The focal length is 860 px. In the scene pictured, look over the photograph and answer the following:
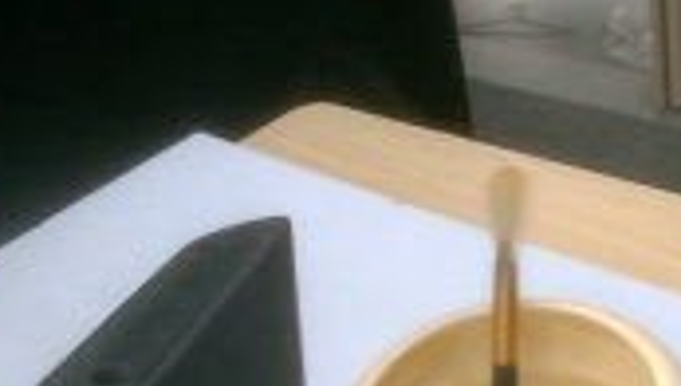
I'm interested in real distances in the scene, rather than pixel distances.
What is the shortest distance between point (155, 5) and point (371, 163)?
76.6 centimetres

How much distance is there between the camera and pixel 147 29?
124.8cm

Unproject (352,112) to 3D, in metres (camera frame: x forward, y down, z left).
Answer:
(0.645, -0.059, -0.011)

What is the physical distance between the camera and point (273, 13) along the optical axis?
1.425 m

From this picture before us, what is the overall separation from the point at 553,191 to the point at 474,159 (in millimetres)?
69

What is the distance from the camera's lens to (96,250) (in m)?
0.531

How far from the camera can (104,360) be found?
0.244ft

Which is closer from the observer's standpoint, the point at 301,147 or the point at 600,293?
the point at 600,293

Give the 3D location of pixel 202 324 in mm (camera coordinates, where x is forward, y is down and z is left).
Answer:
(79, 12, 12)

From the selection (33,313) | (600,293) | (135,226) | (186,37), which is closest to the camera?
(600,293)

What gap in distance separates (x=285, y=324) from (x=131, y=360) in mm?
24

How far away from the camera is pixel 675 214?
45.2 centimetres

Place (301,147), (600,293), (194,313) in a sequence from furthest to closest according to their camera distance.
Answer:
(301,147) → (600,293) → (194,313)

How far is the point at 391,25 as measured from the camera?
4.983 feet

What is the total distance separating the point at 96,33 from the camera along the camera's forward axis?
1.188 meters

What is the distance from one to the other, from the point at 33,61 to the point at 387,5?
1.971 feet

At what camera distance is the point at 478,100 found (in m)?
2.010

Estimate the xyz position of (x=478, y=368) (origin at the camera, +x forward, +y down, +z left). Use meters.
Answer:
(0.258, 0.053, -0.042)

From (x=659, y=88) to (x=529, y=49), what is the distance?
0.480 meters

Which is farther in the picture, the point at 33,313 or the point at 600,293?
the point at 33,313

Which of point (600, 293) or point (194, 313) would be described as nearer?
point (194, 313)

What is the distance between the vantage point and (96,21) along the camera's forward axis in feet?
3.887

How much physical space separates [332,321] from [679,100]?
5.044 feet
